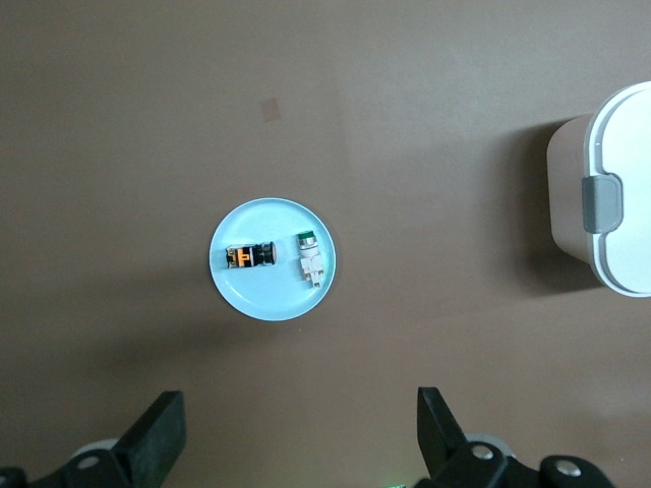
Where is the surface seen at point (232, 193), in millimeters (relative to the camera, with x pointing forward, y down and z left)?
(575, -80, 141)

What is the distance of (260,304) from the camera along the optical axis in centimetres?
60.3

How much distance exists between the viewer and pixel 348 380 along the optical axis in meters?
0.631

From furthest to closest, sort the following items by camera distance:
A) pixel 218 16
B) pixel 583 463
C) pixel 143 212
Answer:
pixel 143 212 > pixel 218 16 > pixel 583 463

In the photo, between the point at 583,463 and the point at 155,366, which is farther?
the point at 155,366

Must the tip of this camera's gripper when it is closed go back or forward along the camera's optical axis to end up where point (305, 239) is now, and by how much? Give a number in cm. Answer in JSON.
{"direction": "forward", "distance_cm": 39.6}

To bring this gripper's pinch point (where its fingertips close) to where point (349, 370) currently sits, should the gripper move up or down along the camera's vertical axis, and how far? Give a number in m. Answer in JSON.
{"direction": "down", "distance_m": 0.133}

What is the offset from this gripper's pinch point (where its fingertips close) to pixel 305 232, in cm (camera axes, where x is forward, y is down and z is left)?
(40.9, -8.5, 2.3)

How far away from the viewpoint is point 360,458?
65.7 cm

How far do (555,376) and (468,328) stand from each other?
0.171 metres

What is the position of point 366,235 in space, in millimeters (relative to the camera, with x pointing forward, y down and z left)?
(589, -19, -56)

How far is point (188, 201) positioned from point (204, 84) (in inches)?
6.53

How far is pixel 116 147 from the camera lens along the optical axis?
1.841 feet

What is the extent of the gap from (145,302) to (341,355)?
12.35 inches

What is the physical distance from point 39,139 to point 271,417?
0.543 meters

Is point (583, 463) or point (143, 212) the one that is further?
point (143, 212)

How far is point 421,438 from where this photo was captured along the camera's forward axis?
145mm

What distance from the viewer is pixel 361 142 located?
22.19 inches

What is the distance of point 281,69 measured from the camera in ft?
1.786

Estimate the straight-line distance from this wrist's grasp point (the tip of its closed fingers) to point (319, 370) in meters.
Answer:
0.482

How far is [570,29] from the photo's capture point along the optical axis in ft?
1.766

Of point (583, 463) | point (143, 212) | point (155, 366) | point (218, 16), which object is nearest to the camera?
point (583, 463)

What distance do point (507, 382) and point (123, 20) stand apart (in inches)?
30.77

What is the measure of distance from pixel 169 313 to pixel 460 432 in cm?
57.0

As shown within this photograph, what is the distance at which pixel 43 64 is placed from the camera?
539 mm

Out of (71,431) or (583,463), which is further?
(71,431)

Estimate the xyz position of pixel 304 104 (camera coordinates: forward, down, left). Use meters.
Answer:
(0.553, -0.203, 0.034)
